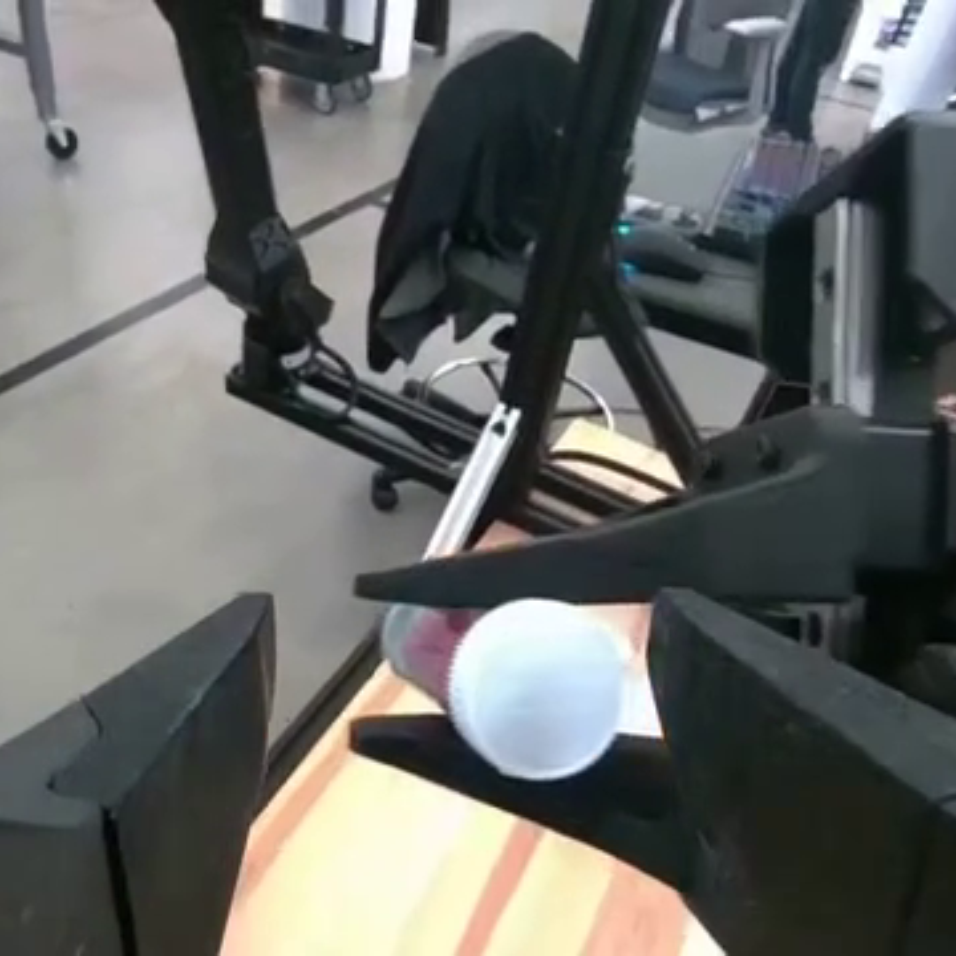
The image puts the white cap at a depth of 13 cm.
To grasp the white cap, the jaws have to slide right.
